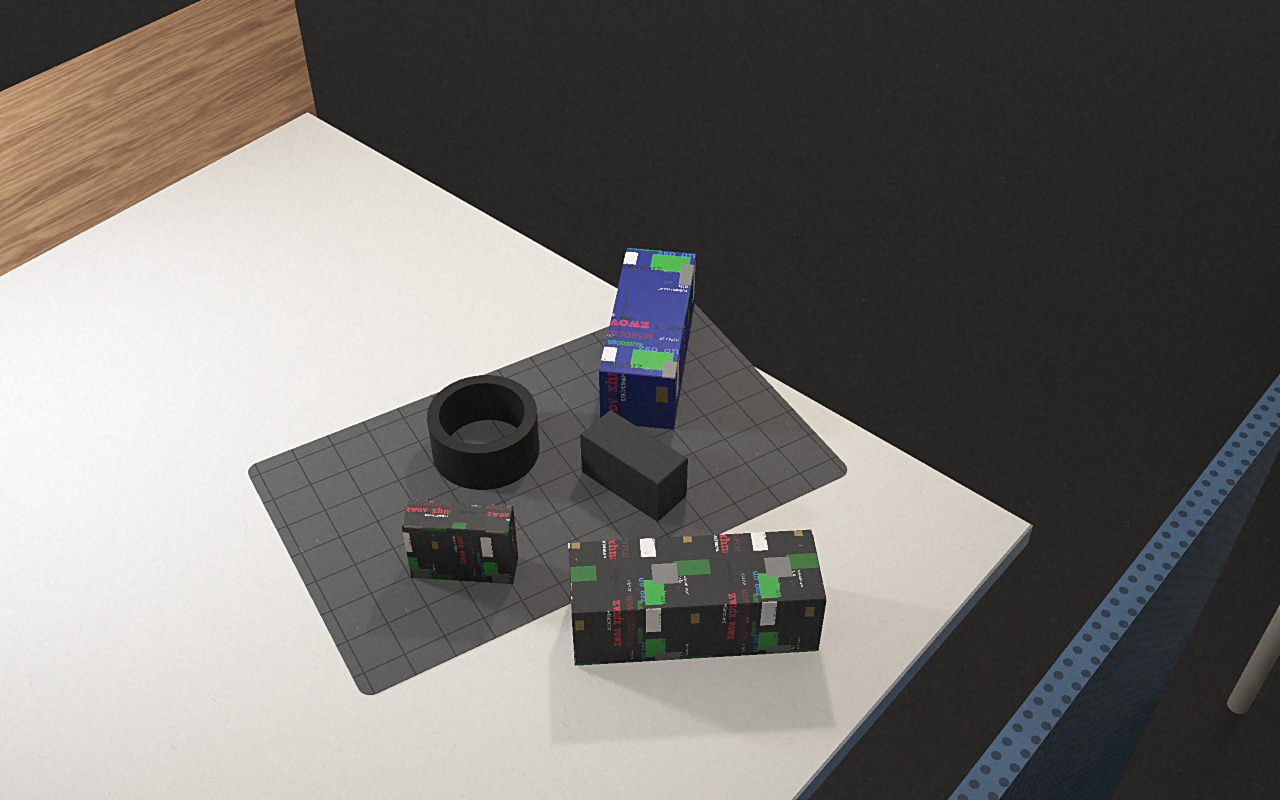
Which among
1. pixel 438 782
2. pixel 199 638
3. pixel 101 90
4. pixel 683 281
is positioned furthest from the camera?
pixel 101 90

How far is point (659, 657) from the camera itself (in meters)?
1.084

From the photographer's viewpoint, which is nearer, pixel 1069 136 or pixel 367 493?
pixel 367 493

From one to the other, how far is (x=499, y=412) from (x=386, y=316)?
0.639ft

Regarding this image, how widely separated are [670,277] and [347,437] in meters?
0.340

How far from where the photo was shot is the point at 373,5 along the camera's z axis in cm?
327.5

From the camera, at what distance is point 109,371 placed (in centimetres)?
132.5

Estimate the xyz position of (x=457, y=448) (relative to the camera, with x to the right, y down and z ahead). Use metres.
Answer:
(-0.158, 0.042, 1.185)

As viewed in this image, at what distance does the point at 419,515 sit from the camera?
1.106 meters

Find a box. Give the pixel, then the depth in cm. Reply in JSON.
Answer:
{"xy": [460, 541], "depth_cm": 110.6}

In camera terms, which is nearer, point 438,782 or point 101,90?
point 438,782

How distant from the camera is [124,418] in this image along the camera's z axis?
4.199 ft

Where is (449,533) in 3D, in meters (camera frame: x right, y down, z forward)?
(-0.153, 0.107, 1.100)

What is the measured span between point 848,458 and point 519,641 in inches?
13.73

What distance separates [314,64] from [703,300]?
117.5cm

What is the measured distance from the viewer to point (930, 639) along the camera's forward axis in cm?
110.3

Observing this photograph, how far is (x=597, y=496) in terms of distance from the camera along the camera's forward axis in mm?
1210

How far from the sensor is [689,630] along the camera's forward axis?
1061 millimetres
